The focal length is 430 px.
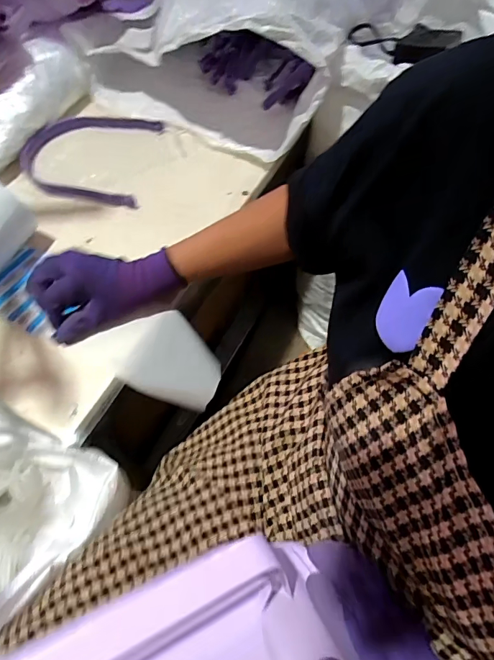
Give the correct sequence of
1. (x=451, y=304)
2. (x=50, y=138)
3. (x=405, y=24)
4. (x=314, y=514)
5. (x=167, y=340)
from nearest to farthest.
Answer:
(x=451, y=304)
(x=314, y=514)
(x=167, y=340)
(x=50, y=138)
(x=405, y=24)

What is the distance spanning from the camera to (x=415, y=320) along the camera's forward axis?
0.245 metres

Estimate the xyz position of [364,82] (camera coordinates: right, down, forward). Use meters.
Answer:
(0.170, -0.358, 0.611)

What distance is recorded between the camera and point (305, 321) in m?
1.037

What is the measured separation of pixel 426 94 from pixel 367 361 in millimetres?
156

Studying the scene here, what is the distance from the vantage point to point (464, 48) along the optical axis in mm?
239

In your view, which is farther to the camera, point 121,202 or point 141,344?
point 121,202

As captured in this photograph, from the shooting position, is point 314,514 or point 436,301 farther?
point 314,514

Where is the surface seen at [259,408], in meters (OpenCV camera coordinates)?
(0.014, 0.092, 0.512)

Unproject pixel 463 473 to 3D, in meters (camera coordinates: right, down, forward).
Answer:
(0.116, 0.077, 0.235)

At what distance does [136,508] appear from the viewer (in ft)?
1.494

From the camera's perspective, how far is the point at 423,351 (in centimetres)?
24.4

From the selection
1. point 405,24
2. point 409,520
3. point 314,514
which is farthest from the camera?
point 405,24

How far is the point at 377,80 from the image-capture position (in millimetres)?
607

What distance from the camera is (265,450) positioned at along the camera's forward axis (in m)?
0.451

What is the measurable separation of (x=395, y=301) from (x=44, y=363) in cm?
40.9

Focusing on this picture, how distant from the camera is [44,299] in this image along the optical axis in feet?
1.571

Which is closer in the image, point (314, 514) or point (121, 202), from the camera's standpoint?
point (314, 514)

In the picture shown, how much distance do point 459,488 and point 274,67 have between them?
84.0 centimetres

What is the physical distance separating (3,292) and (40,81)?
0.378m

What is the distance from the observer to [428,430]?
0.252m

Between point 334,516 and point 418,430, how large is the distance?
0.498ft

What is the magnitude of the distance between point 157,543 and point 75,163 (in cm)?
59.3
